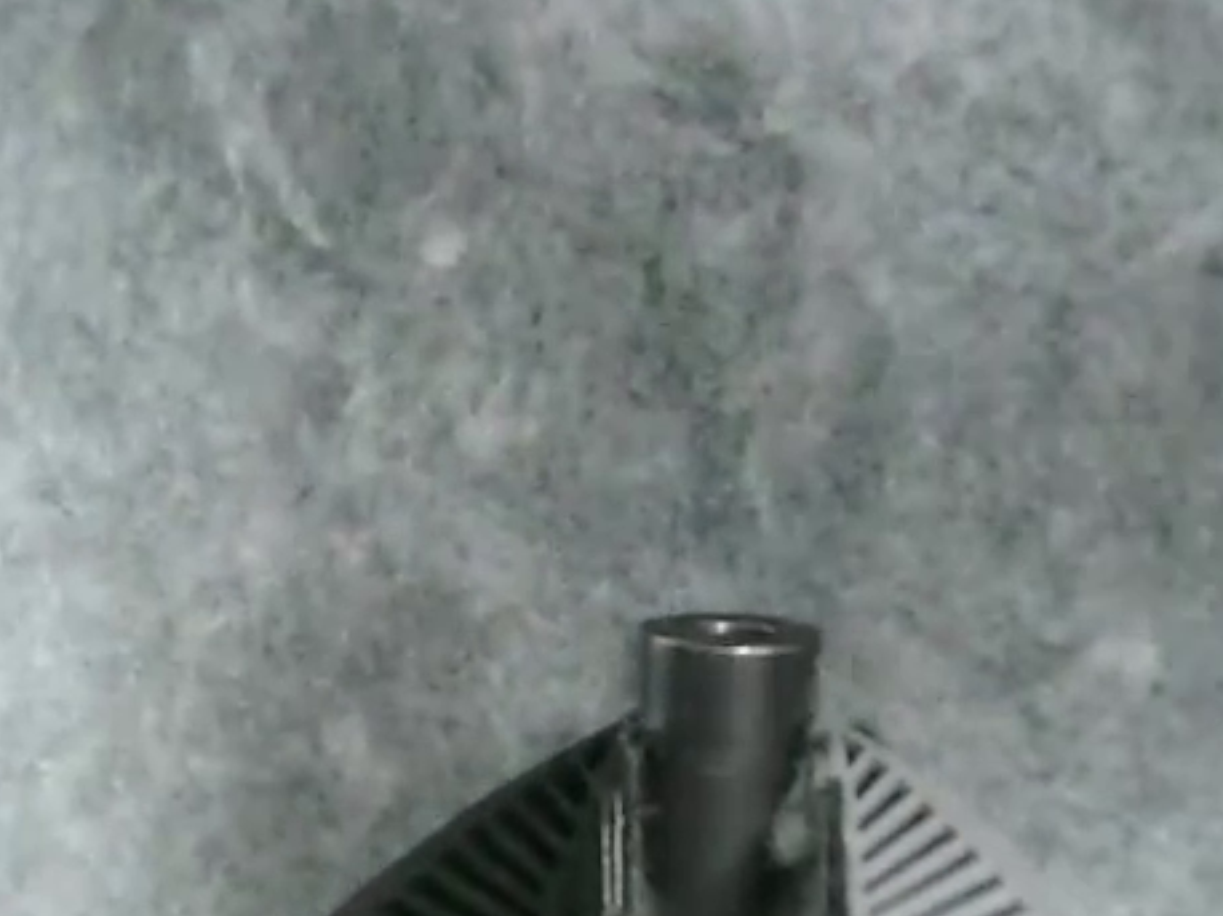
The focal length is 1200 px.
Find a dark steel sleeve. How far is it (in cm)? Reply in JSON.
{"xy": [722, 676], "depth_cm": 11.2}
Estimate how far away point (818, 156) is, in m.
0.12
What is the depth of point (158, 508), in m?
0.15
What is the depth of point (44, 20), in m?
0.14
